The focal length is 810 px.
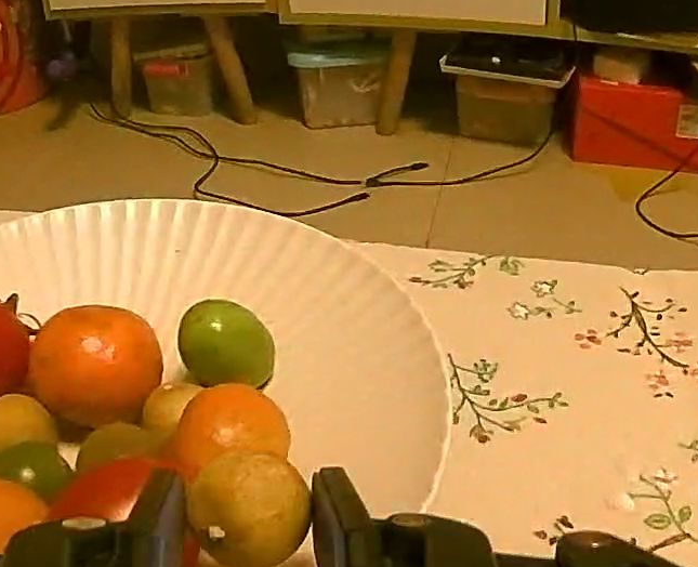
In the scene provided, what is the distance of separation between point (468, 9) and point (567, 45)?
0.528ft

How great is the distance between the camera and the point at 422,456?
0.661ft

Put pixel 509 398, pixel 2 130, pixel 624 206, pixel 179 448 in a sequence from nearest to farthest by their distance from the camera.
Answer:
pixel 179 448 < pixel 509 398 < pixel 624 206 < pixel 2 130

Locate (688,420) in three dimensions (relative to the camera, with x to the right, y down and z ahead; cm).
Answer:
(11.6, 4.5, 25.4)

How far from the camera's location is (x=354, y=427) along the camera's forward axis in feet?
0.744

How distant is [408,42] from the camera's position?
1117mm

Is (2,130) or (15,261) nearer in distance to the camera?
(15,261)

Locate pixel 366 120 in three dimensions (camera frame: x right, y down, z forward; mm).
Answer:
(29, -249, 1220)

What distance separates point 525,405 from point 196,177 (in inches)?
35.94

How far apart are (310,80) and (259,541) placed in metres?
1.106

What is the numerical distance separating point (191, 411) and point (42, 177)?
41.12 inches

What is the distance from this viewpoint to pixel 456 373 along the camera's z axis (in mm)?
280

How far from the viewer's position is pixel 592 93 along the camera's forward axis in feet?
3.505

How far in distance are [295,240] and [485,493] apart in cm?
10.9

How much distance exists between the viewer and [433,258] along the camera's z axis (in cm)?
33.7

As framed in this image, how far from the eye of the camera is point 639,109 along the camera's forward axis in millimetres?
1064

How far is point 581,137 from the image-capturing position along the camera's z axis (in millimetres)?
1106

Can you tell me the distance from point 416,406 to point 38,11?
1360 mm

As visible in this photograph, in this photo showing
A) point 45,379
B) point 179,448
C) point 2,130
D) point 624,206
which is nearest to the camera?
point 179,448

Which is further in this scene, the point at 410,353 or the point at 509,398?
the point at 509,398

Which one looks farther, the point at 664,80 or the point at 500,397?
the point at 664,80

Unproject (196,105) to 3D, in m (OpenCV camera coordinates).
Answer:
(-0.244, -0.290, 1.269)

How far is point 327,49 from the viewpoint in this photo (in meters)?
1.157
